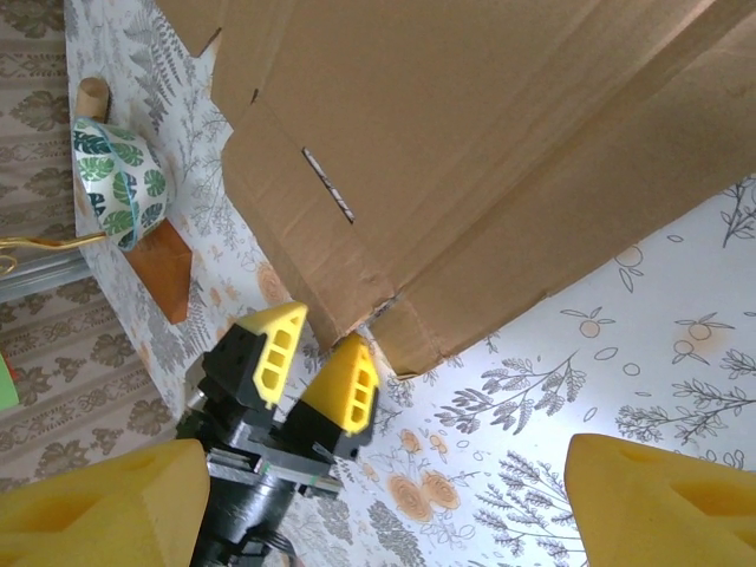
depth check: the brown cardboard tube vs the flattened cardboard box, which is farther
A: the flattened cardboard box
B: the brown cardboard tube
B
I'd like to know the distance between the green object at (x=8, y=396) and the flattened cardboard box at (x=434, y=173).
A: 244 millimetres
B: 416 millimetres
B
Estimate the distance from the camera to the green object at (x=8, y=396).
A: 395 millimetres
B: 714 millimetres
A
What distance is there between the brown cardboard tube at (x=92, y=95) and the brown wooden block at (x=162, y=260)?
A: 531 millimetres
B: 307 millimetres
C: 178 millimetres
C
